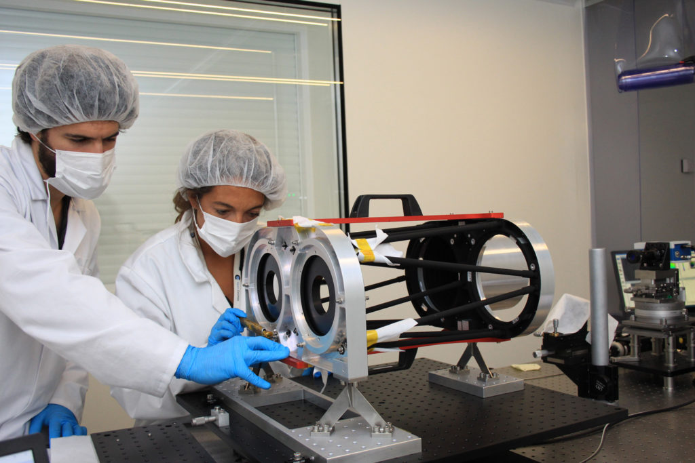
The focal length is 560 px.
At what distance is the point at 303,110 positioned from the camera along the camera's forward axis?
268cm

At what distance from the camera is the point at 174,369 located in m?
1.04

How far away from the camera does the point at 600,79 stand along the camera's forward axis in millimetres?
3393

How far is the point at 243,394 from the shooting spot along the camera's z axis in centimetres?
120

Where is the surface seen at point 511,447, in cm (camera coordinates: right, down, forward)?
(28, 37, 94)

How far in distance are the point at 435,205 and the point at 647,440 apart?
186 cm

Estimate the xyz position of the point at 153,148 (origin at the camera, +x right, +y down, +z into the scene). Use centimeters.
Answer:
(-82, -35, 237)

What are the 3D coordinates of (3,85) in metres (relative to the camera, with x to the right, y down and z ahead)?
(-1.30, -0.55, 2.12)

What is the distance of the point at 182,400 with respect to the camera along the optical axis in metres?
1.31

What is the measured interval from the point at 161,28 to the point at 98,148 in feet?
3.94

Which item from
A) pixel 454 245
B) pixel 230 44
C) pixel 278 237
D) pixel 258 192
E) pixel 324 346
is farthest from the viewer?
pixel 230 44

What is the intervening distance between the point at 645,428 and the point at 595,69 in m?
2.70

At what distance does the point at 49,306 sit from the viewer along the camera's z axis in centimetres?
107

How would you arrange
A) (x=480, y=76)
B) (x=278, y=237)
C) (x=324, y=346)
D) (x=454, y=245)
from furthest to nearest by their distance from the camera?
(x=480, y=76), (x=454, y=245), (x=278, y=237), (x=324, y=346)

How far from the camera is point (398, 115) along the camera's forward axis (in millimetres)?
2879

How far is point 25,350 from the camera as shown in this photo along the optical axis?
134 cm

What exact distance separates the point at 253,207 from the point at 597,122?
8.67 feet

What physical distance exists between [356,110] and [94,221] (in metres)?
1.46

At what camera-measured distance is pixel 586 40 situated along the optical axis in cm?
348

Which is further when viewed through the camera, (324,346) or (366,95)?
(366,95)

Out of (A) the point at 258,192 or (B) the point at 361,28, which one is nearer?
(A) the point at 258,192

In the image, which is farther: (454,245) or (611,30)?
(611,30)

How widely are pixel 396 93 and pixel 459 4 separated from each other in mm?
680
